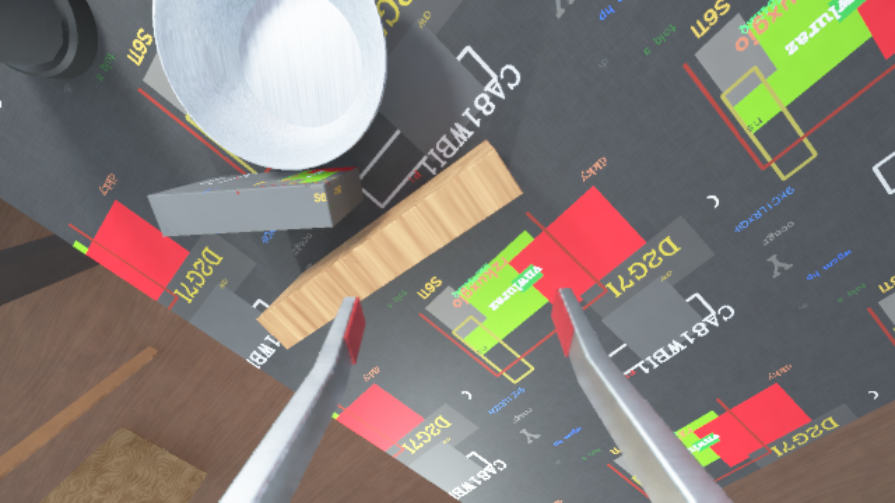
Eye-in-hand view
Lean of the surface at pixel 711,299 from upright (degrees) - 90 degrees
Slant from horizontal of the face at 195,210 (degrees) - 0 degrees
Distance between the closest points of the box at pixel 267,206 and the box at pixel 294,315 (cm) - 2.2 centimetres
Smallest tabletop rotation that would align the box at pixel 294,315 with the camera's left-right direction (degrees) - 36 degrees
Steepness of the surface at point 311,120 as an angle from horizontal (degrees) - 3 degrees
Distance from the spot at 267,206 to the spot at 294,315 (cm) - 9.1 centimetres
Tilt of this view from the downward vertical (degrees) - 22 degrees
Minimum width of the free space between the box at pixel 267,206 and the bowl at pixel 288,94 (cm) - 0.7 centimetres
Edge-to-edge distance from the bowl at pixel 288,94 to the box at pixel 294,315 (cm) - 6.0 centimetres
